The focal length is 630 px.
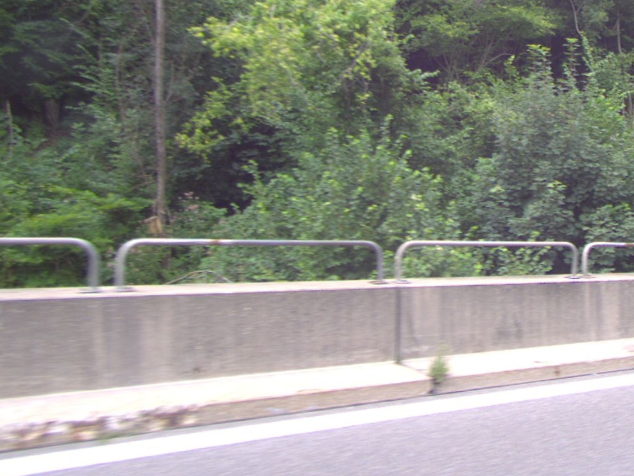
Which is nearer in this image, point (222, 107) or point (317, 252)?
point (317, 252)

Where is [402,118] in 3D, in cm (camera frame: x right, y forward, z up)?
(200, 1450, 266)

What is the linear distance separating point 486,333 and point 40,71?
2063 centimetres

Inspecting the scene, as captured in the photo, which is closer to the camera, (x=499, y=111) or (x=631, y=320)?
(x=631, y=320)

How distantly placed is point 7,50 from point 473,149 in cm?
1628

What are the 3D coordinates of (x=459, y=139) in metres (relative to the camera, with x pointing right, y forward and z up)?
(4.23, 18.37, 2.81)

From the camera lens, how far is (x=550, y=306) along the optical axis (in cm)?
672

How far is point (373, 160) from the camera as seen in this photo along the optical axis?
11078mm

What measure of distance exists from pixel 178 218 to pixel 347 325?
10103 mm

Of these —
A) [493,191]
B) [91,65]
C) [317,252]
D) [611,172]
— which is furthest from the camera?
[91,65]

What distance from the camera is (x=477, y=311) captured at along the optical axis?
6326 mm

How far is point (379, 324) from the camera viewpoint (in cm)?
603

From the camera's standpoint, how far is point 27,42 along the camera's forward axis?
70.8ft

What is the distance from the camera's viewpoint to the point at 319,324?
5776 millimetres

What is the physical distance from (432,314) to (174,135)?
450 inches

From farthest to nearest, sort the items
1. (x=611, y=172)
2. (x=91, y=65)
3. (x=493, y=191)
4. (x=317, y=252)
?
1. (x=91, y=65)
2. (x=493, y=191)
3. (x=611, y=172)
4. (x=317, y=252)

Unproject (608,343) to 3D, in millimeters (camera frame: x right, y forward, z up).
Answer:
(3161, 6466, -1114)

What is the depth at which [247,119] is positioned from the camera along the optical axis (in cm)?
1712

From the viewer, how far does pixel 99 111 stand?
67.7 ft

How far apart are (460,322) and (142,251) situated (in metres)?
9.88

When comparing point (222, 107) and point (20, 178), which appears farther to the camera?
point (20, 178)

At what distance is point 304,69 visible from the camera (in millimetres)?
14564

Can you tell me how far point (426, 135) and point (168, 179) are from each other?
6396mm
